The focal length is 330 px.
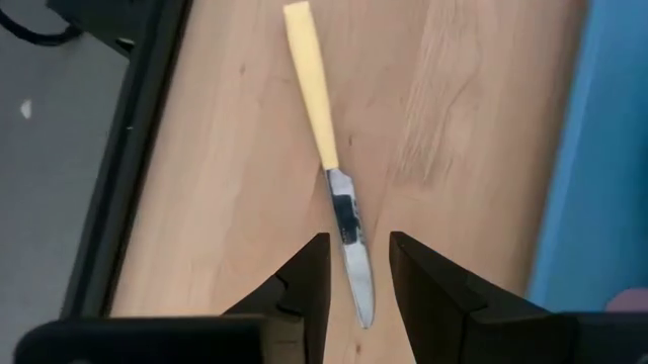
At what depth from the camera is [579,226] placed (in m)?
0.210

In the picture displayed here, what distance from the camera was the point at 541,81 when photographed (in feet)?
0.711

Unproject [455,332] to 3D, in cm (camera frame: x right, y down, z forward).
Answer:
(2.5, 2.8, 6.3)

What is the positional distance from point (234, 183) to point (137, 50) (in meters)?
0.105

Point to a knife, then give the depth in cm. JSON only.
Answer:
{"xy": [339, 192], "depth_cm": 21.4}

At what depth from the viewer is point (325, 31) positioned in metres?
0.222

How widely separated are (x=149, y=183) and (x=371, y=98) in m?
0.160

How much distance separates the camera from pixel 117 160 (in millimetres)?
209

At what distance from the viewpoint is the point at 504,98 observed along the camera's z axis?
8.55 inches

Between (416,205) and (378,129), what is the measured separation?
5.6 centimetres

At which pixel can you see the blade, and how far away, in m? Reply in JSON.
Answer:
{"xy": [352, 235], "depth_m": 0.214}

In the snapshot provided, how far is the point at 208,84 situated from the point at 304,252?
0.176m

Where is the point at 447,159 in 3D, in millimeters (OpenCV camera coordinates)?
(79, -18, 217)

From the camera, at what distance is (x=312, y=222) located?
0.713 feet

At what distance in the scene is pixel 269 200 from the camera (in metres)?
0.219

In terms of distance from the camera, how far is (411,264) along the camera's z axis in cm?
8.4

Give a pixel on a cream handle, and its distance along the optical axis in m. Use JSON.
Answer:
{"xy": [310, 82], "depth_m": 0.214}
